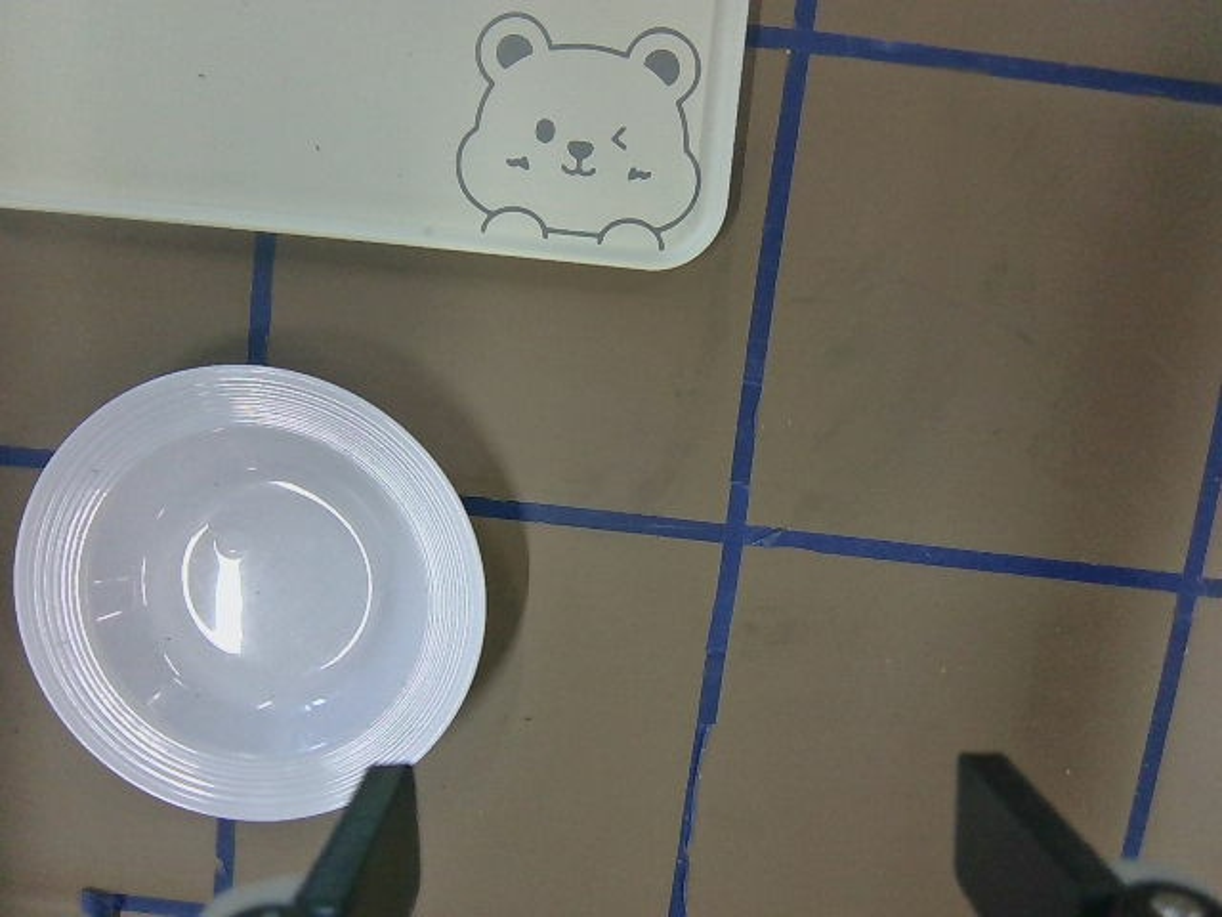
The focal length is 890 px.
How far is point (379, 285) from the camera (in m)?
0.43
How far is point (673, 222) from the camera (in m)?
0.43
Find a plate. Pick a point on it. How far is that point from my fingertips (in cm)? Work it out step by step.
Where the fingertips would meet: pixel (680, 778), depth ≈ 16.0 cm
Plate: pixel (247, 591), depth ≈ 44.6 cm
Forward = object depth - fingertip depth = 44.6 - 16.0 = 28.6 cm
Right of the fingertips ≈ -19.6 cm
Down from the fingertips ≈ 0.9 cm
Distance = √(forward² + right² + down²) = √(28.6² + (-19.6)² + 0.9²) = 34.7 cm
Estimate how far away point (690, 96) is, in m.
0.42
